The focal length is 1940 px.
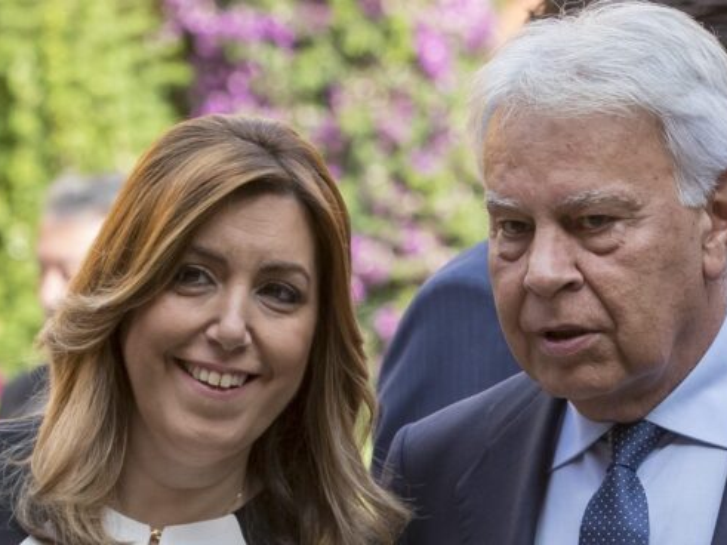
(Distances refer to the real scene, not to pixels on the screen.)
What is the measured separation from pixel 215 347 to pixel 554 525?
2.49 feet

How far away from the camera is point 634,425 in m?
3.70

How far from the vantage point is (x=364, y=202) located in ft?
39.2

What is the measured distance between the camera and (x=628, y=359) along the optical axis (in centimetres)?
355

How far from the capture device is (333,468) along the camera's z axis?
13.9ft

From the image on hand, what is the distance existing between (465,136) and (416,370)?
0.85m

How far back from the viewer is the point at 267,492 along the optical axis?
421 cm

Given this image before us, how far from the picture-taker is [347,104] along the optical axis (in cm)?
1180

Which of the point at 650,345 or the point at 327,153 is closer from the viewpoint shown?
the point at 650,345

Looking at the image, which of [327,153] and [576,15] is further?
[327,153]

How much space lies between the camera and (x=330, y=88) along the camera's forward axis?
11.9 m

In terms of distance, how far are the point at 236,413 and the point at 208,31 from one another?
8.17 meters

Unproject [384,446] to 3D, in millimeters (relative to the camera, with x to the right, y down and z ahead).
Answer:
(50, 419, 4668)

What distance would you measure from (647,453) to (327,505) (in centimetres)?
82

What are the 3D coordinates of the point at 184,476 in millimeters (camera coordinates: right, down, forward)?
(-372, 422, 4022)

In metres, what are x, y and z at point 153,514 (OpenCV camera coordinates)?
(-0.44, 0.50, 4.01)

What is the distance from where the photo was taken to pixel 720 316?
3675 mm

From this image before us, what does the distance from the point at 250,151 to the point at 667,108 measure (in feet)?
3.01

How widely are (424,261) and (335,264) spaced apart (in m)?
7.79

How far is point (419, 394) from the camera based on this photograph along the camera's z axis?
15.0ft

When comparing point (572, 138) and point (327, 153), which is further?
point (327, 153)
